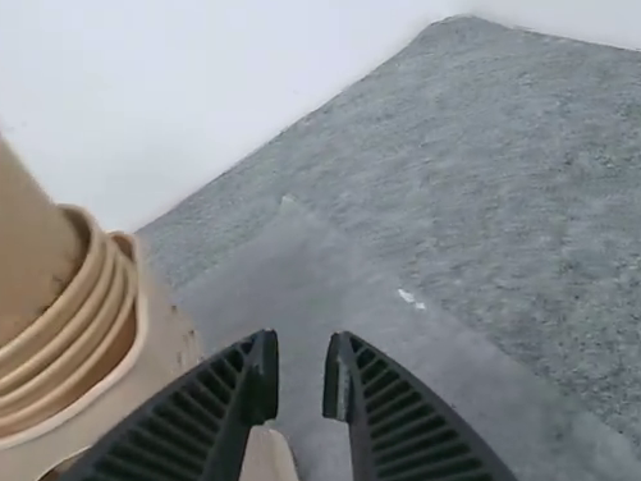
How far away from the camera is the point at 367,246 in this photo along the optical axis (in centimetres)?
40.0

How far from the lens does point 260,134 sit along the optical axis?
1.811 ft

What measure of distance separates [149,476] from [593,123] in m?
0.411

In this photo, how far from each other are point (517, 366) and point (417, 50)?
0.361 metres

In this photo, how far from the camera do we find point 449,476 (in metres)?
0.085

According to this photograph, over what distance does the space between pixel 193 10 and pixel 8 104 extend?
6.24 inches

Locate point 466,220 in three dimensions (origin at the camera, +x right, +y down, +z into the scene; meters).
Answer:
(0.098, -0.013, 0.386)

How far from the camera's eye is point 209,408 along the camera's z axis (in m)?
0.102

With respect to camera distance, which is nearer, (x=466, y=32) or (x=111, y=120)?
(x=111, y=120)

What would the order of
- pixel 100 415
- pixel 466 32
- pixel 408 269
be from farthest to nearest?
1. pixel 466 32
2. pixel 408 269
3. pixel 100 415

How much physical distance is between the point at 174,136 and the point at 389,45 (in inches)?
9.56

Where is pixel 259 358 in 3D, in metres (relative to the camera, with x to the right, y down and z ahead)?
(-0.012, 0.024, 0.116)

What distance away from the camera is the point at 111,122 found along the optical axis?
1.539ft

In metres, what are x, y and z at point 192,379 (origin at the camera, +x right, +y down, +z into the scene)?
(-0.023, 0.025, 0.106)

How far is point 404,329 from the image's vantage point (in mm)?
342

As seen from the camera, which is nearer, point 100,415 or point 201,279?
point 100,415

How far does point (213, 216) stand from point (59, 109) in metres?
0.142

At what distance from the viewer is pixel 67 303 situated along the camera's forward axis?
16.2 centimetres

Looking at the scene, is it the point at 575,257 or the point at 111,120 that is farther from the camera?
the point at 111,120

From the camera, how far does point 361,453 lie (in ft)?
0.302

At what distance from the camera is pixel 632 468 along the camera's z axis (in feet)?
0.836

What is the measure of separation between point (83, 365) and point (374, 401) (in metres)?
0.103

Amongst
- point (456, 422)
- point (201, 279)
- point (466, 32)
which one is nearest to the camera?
point (456, 422)
